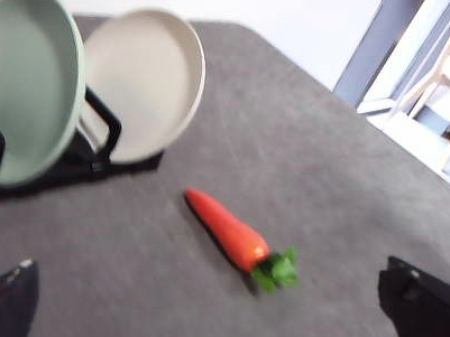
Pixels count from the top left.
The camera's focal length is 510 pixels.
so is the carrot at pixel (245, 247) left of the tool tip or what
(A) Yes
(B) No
B

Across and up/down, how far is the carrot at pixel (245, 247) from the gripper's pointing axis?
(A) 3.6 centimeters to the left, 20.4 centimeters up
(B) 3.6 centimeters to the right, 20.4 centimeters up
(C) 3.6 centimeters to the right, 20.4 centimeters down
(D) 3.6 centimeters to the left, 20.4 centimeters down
C

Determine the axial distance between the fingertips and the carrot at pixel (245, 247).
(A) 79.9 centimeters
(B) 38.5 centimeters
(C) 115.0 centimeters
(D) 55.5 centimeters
B

